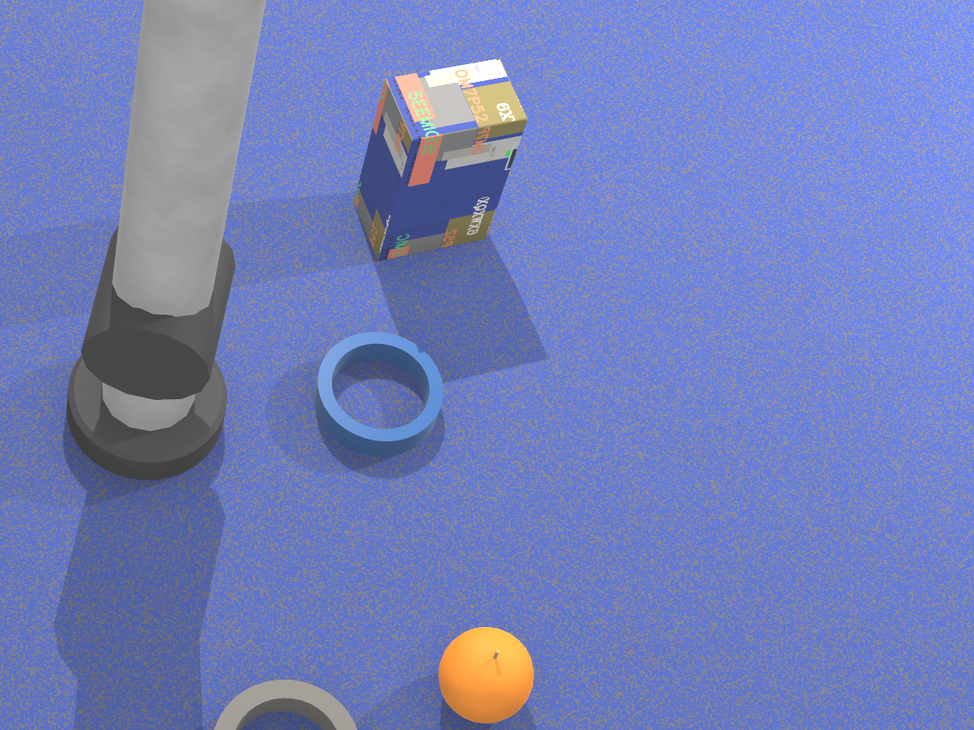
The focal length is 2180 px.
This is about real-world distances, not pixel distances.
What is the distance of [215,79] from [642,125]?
2.289 feet

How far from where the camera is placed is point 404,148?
64.76 inches

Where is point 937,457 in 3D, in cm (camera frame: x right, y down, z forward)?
(36.5, 7.5, 177.1)

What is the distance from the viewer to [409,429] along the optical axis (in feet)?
5.439

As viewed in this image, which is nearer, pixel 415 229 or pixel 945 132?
pixel 415 229

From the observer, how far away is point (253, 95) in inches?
71.81

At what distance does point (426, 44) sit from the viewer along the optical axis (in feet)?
6.202

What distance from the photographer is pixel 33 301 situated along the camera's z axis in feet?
5.507

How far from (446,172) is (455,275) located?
0.116m

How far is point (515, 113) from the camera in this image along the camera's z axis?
1659 millimetres

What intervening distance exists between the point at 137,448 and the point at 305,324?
7.57 inches

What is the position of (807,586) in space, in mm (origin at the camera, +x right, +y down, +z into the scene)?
(247, 171, 1684)

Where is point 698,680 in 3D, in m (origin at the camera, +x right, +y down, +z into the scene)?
(0.157, 0.235, 1.623)

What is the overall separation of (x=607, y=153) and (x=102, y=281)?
0.530m

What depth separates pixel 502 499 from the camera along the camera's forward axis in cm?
167.0

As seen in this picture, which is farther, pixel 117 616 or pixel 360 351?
pixel 360 351

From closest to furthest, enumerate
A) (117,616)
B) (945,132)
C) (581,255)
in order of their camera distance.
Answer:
(117,616) → (581,255) → (945,132)

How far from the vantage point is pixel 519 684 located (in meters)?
1.533

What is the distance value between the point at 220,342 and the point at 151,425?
0.403 ft

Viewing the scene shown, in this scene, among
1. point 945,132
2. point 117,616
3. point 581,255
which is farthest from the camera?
point 945,132

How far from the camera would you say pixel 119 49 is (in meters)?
1.821

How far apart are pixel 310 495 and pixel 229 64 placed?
0.471 metres

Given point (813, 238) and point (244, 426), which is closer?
point (244, 426)
